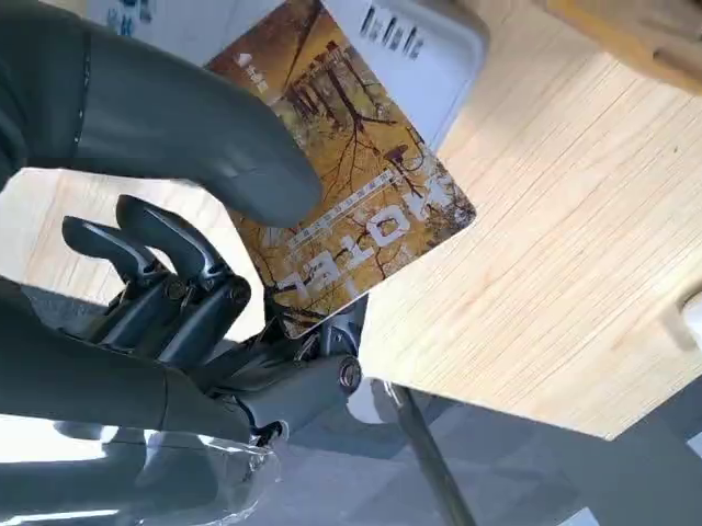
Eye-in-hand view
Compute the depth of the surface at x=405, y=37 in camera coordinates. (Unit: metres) About 0.154 m
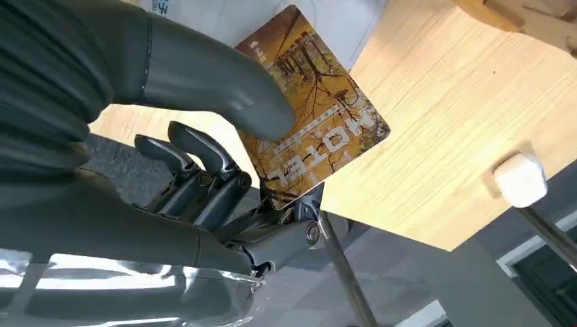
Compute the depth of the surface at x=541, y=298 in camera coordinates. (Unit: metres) About 2.747 m
